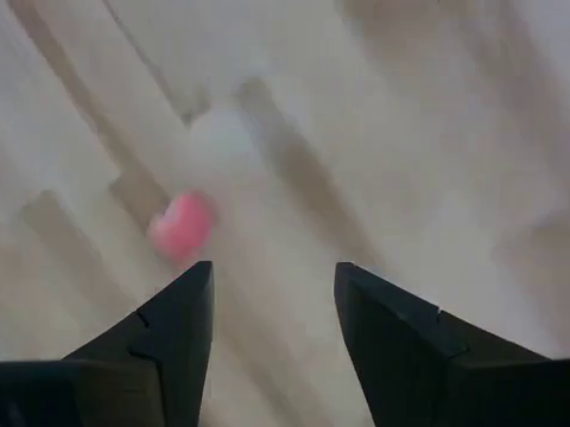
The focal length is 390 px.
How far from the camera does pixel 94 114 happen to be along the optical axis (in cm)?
19.2

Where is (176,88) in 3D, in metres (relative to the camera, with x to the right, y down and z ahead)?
(-0.054, -0.061, 0.185)

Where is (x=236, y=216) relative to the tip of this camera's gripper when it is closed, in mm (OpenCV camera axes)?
(-25, -17, 88)

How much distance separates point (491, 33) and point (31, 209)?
0.245 metres

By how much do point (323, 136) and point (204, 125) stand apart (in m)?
0.058

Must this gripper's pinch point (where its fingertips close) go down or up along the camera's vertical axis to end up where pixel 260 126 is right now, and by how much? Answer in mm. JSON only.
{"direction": "up", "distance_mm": 61}

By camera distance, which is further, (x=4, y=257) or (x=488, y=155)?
(x=4, y=257)

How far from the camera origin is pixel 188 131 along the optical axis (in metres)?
0.189

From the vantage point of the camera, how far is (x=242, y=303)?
209 millimetres

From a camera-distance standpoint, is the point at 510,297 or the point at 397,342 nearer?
the point at 397,342

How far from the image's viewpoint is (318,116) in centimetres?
18.3

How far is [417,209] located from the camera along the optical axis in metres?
0.189

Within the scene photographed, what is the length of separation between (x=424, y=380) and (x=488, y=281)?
0.146 m

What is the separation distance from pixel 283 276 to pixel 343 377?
67 mm

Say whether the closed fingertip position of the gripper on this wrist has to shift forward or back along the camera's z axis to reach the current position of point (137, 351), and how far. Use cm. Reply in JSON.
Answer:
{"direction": "back", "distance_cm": 5.2}

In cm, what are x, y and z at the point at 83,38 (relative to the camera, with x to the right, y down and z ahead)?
(-10.1, -8.8, 18.4)

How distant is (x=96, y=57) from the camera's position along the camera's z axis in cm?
18.5

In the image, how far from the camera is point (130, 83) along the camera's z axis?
18.7 cm

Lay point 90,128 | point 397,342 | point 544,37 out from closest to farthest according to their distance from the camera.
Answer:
point 397,342, point 544,37, point 90,128

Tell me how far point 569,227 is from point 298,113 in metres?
0.132

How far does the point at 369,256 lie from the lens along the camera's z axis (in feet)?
0.644

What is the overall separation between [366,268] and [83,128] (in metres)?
0.163

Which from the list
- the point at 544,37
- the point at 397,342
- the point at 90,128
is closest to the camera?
the point at 397,342

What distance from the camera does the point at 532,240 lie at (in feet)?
0.615

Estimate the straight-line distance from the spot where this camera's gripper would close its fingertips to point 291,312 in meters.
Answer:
0.104

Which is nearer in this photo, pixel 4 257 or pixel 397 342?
pixel 397 342

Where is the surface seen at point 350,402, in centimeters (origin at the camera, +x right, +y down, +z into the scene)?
(3.6, 10.6, 22.0)
